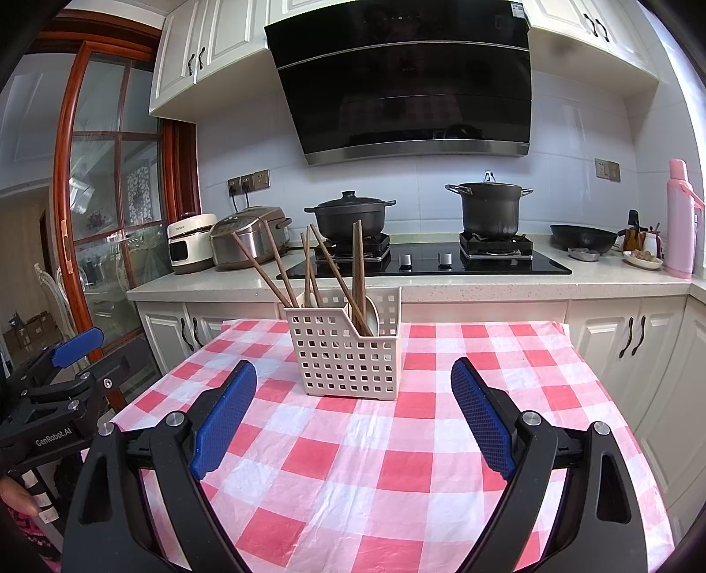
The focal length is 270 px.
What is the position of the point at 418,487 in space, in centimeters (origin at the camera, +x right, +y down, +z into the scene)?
(6.6, 20.2, 22.2)

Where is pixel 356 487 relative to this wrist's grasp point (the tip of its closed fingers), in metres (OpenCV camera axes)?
(0.001, 0.169, 0.102)

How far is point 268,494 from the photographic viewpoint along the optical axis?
222 millimetres

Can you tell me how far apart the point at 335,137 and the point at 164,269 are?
122.0cm

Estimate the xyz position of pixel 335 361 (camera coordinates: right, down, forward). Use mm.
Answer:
(-26, 95, 360)

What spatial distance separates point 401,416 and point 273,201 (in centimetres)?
115.6

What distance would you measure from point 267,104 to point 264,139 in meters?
0.187

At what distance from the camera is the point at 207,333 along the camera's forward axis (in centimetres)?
80.6

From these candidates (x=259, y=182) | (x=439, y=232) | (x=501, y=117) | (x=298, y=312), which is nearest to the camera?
(x=298, y=312)

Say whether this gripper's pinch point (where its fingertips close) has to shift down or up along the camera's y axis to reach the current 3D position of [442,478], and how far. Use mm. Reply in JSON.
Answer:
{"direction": "down", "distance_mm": 161}

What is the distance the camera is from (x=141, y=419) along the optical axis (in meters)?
0.316

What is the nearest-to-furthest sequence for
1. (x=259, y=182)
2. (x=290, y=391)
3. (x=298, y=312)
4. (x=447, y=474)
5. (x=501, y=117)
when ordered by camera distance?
1. (x=447, y=474)
2. (x=298, y=312)
3. (x=290, y=391)
4. (x=501, y=117)
5. (x=259, y=182)

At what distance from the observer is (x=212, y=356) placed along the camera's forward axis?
0.529 meters

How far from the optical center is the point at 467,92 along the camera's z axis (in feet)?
2.283

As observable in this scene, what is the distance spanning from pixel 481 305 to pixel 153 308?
3.642 feet

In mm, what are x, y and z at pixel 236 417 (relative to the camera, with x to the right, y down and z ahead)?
(-47, 50, 94)

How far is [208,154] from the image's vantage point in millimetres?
1212

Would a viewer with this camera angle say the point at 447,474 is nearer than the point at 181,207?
Yes

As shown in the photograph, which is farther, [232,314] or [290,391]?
[232,314]

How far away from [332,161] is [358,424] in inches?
38.78

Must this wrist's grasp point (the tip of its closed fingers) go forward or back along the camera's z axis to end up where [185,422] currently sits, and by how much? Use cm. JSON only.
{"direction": "back", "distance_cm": 6.1}

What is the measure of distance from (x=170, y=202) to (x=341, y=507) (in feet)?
5.158

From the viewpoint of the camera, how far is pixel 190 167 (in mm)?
1206

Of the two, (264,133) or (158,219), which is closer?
(264,133)

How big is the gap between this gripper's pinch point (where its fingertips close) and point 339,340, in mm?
220

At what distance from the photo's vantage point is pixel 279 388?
1.359 feet

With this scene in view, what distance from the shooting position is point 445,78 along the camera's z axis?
26.65 inches
